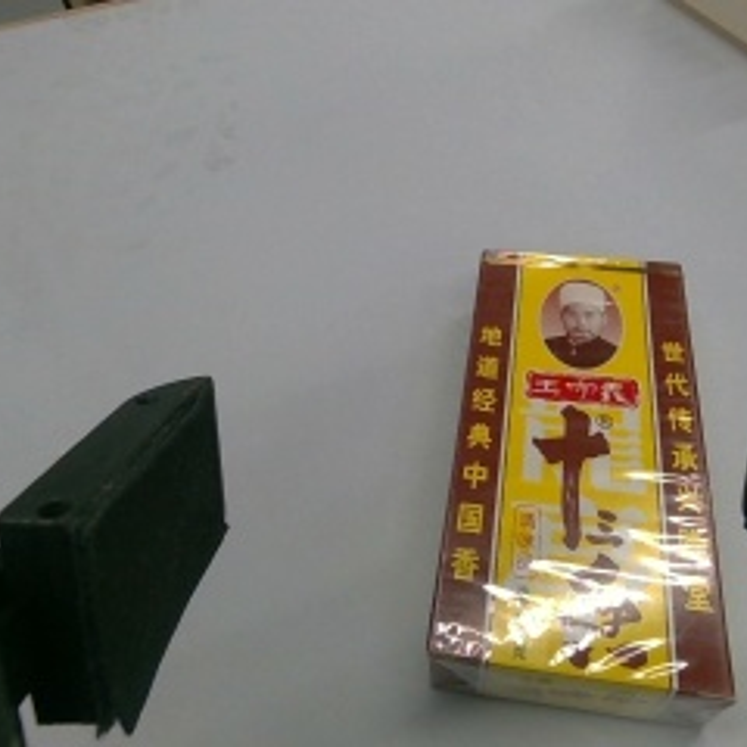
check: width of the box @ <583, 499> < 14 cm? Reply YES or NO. YES.
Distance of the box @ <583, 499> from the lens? 6.0 in.
